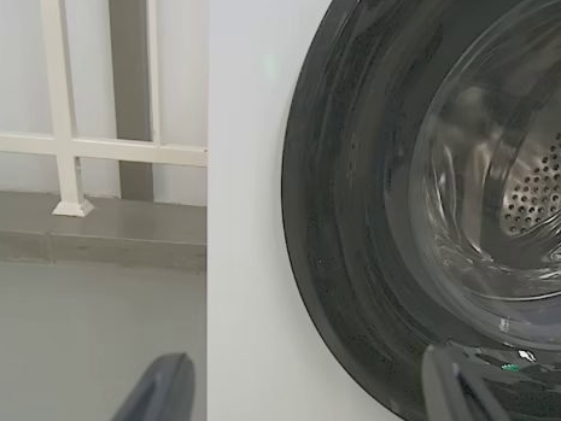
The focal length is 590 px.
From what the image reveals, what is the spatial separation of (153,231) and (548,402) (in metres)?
0.71

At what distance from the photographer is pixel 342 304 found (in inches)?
17.12

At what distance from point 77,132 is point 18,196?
250 mm

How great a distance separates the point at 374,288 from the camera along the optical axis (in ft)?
1.43

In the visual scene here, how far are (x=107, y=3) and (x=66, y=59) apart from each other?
0.12m

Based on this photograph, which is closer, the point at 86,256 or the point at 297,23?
the point at 297,23

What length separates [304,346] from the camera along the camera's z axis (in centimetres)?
47.9

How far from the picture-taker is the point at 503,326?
1.586 ft

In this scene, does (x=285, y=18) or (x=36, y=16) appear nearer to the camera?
(x=285, y=18)

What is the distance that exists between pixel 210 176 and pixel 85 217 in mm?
731

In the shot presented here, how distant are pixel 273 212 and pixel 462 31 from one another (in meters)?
0.17

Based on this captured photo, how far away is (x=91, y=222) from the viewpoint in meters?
1.09

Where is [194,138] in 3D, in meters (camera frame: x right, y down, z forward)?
(-0.148, -0.122, 1.069)

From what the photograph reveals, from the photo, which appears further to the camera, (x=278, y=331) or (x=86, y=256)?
(x=86, y=256)

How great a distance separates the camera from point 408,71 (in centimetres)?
39.3

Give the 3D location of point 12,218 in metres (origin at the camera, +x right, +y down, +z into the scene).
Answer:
(-0.510, 0.019, 1.188)

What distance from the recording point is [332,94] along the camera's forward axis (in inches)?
15.13

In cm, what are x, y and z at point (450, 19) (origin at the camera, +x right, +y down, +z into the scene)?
(10.6, -11.9, 38.2)

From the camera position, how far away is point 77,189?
3.641 feet

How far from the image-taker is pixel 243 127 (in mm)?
417

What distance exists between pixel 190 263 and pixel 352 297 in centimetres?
58.8
